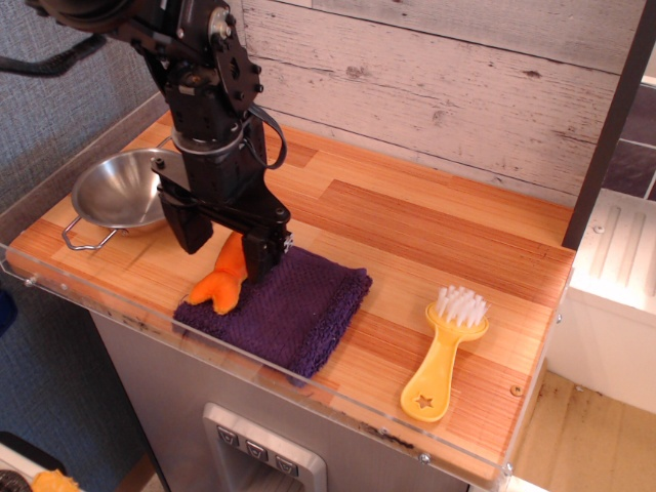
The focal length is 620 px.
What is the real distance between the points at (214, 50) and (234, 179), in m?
0.092
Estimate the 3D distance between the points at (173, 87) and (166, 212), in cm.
11.1
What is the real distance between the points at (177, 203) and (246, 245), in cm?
5.6
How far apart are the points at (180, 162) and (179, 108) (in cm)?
7.4
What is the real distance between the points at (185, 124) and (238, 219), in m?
0.075
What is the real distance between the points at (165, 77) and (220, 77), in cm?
4.3
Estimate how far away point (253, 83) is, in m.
0.345
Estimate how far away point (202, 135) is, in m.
0.340
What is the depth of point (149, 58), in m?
0.314
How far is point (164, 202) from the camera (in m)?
0.402
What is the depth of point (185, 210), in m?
0.410
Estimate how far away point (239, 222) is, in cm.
39.0
